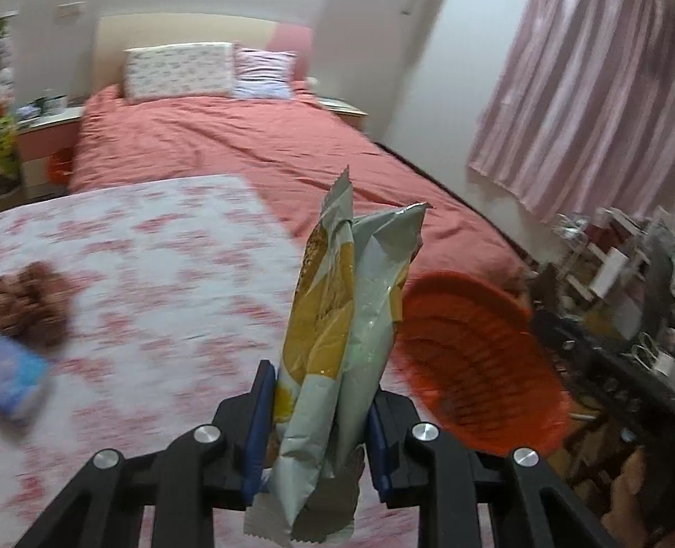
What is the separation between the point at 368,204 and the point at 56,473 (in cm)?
109.7

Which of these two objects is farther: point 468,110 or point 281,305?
point 468,110

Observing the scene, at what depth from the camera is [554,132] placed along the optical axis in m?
1.852

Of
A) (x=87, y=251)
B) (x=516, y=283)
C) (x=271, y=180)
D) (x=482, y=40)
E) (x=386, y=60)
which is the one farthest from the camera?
(x=386, y=60)

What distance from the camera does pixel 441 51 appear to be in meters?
2.407

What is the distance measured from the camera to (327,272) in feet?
0.354

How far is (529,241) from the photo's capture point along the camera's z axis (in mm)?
2277

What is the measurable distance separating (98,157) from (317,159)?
2.865 ft

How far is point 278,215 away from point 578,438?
1.434 meters

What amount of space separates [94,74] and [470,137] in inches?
107.11

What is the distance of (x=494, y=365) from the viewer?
47.1 cm

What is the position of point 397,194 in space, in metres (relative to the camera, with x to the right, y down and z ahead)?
(0.233, -0.306, 1.271)

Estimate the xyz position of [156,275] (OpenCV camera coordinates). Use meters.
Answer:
(-0.178, 0.000, 0.301)

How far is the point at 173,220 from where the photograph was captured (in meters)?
0.376

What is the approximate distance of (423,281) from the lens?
442 millimetres

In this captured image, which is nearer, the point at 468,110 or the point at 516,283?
the point at 516,283

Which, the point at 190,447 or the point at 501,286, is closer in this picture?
the point at 190,447

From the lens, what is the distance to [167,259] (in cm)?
32.3

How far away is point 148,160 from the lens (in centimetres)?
98.6

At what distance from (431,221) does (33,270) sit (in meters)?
1.135

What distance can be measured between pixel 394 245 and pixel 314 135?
161.3cm

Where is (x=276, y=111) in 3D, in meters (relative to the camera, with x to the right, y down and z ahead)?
(-0.332, -0.917, 1.731)

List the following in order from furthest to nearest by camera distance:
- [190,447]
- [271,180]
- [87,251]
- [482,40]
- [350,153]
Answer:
[482,40] → [350,153] → [271,180] → [87,251] → [190,447]
